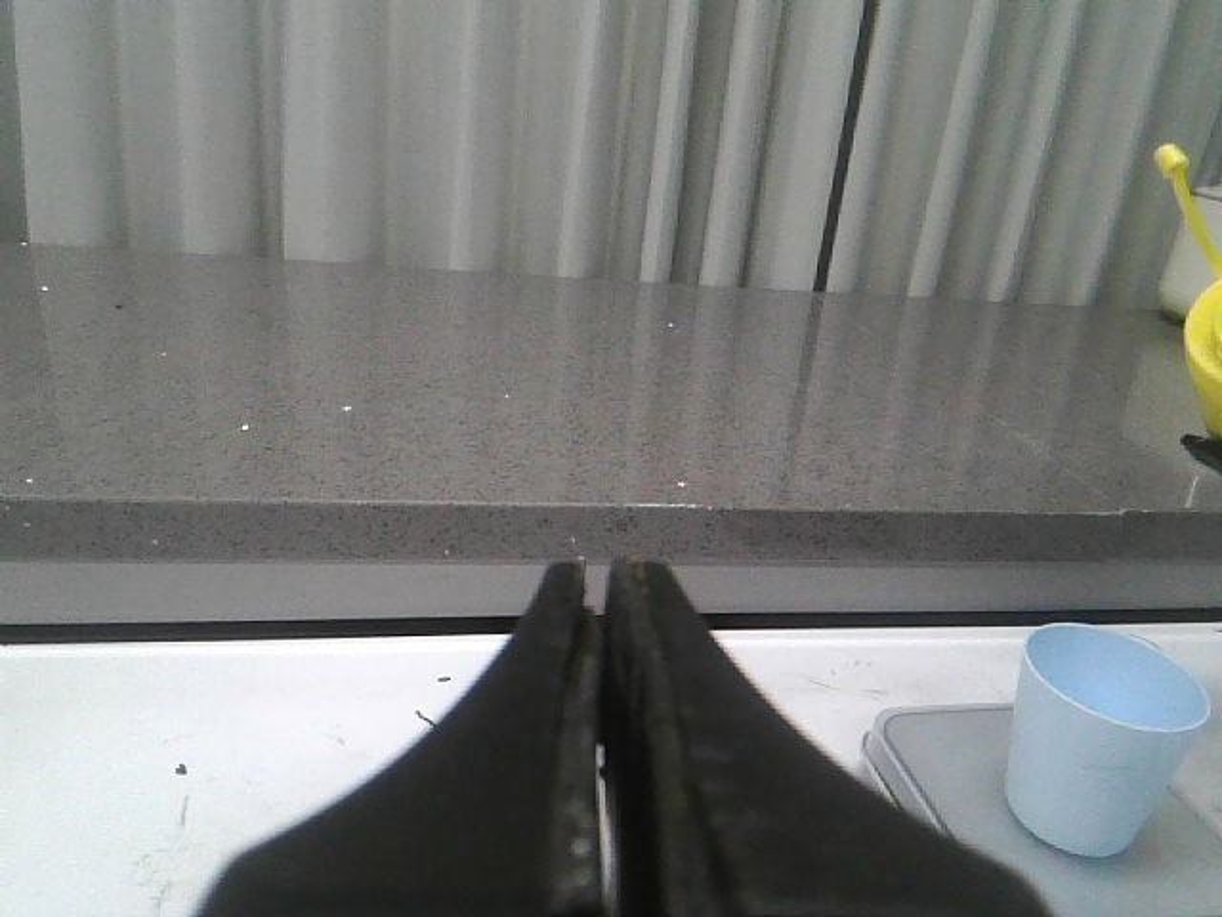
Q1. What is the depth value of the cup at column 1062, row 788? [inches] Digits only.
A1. 16.5

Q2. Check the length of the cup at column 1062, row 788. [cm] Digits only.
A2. 10.1

